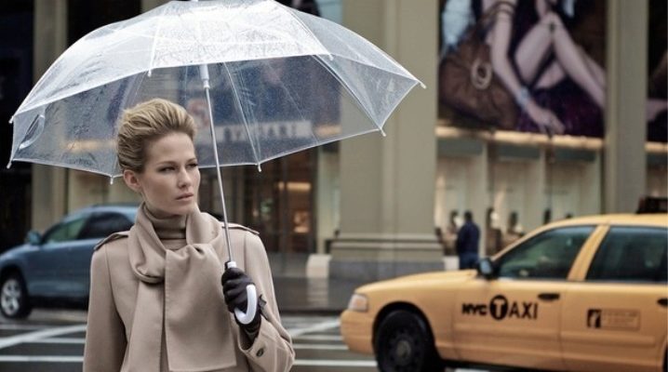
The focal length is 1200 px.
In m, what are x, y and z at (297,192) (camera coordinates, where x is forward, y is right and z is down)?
(29.30, -0.90, 0.15)

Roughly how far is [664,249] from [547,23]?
20840 mm

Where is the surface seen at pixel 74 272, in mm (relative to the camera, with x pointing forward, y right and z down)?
(18609, -4016, 1334)

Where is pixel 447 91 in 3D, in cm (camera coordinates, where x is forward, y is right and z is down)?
(2781, 264, -219)

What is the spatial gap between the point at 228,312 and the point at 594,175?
96.4 ft

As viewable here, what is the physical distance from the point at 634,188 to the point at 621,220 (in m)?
22.5

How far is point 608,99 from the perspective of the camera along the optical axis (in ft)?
104

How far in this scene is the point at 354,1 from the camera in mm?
27016

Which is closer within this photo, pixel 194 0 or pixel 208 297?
pixel 208 297

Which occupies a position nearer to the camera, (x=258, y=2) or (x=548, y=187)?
(x=258, y=2)

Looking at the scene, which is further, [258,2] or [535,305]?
[535,305]

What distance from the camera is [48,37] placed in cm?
3161

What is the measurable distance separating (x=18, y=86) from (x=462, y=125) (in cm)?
1266

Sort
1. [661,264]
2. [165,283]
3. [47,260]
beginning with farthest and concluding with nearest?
[47,260] → [661,264] → [165,283]

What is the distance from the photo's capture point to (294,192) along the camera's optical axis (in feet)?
96.2

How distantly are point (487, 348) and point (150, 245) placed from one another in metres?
7.57

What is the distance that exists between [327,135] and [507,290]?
5.59 m

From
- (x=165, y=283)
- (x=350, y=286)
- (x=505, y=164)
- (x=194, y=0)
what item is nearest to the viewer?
(x=165, y=283)

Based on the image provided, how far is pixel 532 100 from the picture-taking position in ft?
97.3

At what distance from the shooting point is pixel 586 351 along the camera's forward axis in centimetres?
975

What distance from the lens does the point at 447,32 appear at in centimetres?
2769

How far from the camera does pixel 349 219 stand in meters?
27.0

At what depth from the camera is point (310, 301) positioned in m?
21.0
